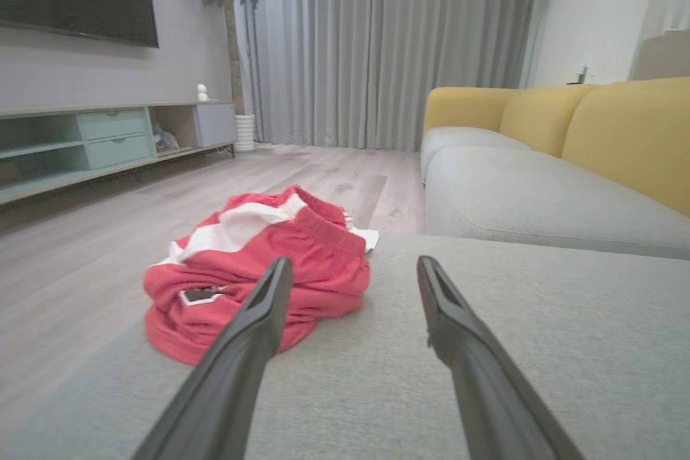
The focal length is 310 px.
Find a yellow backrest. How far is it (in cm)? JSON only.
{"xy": [664, 133], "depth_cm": 85.0}
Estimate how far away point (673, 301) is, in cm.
30.8
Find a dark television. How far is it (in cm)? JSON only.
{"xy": [108, 20], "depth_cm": 180.8}
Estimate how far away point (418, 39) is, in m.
3.210
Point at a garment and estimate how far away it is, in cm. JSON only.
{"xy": [267, 227], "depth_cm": 26.5}
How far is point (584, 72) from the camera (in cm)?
190.3
